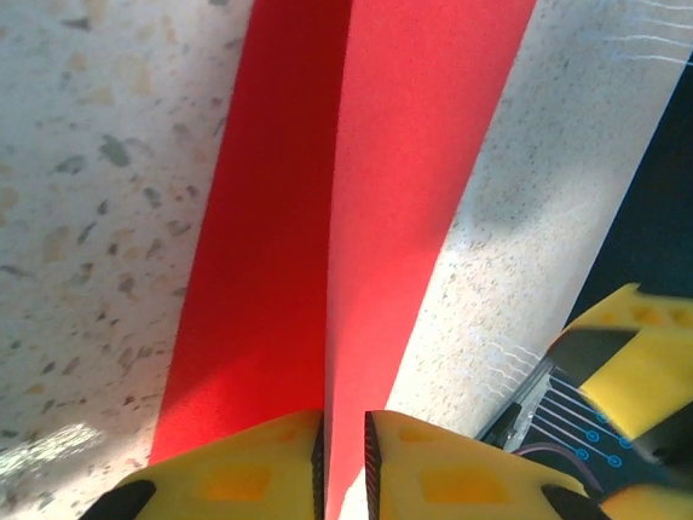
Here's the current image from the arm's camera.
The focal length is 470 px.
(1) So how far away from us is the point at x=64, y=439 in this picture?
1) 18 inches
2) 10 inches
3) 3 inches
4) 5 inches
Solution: 3
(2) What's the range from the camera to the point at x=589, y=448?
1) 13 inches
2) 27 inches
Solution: 2
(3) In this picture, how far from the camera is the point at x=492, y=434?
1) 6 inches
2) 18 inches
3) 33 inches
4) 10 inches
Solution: 2
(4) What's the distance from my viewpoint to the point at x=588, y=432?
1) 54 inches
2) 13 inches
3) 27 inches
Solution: 3
